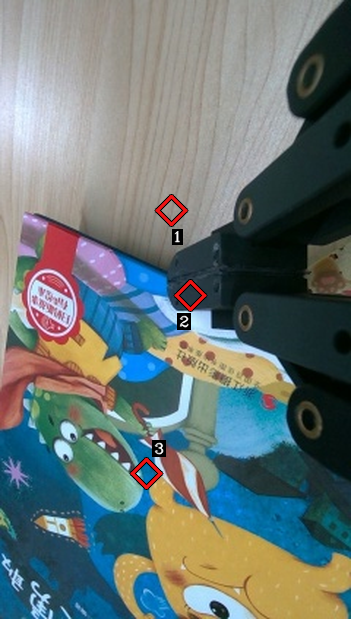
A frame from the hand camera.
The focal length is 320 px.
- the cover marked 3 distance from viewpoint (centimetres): 12.7
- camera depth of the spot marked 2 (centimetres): 8.5
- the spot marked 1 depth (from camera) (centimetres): 14.0
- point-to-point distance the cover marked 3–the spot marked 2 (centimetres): 8.3
